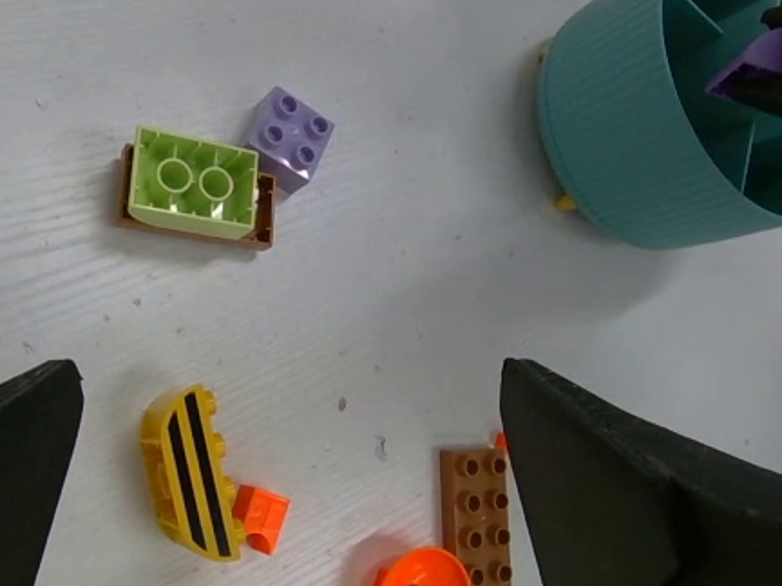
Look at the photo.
Which is closer to the manipulator's fingertips, the purple brick at pixel <290, 134> or the teal divided bowl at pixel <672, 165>?
purple brick

